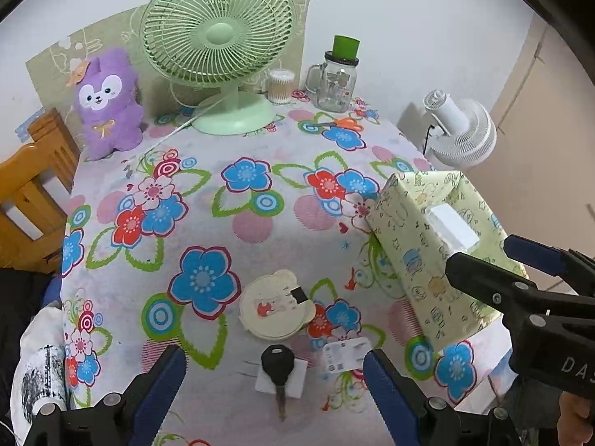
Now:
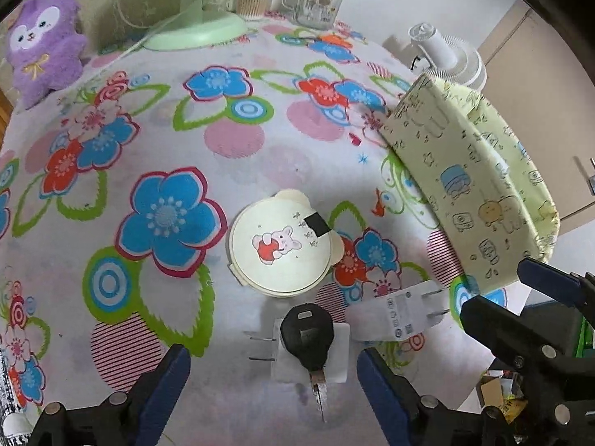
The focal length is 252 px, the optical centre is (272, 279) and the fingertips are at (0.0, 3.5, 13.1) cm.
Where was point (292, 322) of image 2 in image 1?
[268, 354]
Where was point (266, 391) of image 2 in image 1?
[250, 398]
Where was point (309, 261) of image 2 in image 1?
[289, 319]
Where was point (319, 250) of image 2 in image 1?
[297, 312]
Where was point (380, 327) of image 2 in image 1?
[325, 364]
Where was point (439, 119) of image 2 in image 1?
[401, 212]
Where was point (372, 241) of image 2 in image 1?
[340, 308]
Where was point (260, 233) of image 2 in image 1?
[260, 298]
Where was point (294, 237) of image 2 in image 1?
[282, 303]
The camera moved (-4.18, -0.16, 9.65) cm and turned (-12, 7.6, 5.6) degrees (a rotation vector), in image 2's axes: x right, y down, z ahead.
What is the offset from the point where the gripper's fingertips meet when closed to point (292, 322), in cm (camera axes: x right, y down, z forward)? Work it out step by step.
Same point in image 1: (268, 354)
Lens distortion: small
With the camera's turn undone = (268, 354) rotated by (12, -7.6, -5.6) degrees = (240, 301)
Disparity in x = 240 - 292 = -52 px
Pixels from centre = 240 - 272 = -32 px
Depth = (focal length * move right - pixels from centre * move ahead) / disparity = (252 * (-4.18) - (-32) * 9.65) / (-52) = (-1053.36 - (-308.8)) / (-52) = -744.56 / (-52) = 14.3 cm
Right of the camera = (x - centre x) * depth / focal length = (292 - 272) * 14.3 / 252 = 1.1 cm
Down from the camera = (y - centre y) * depth / focal length = (322 - 279) * 14.3 / 252 = 2.4 cm
Offset = (right, down, depth) - fingertips = (1.1, 2.4, 14.3) - (0.0, 3.5, 13.1) = (1.1, -1.1, 1.2) cm
Would the fingertips close on that exact spot? maybe
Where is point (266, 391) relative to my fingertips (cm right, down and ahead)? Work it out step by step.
Same point in image 1: (250, 398)
Lens distortion: too large to triangulate
Depth ≈ 15.8 cm
Right of the camera ≈ -0.4 cm
Down from the camera ≈ 7.5 cm
Offset = (right, down, depth) - fingertips = (-0.4, 7.5, 15.8) - (0.0, 3.5, 13.1) = (-0.4, 4.0, 2.7) cm
Would the fingertips close on that exact spot? no
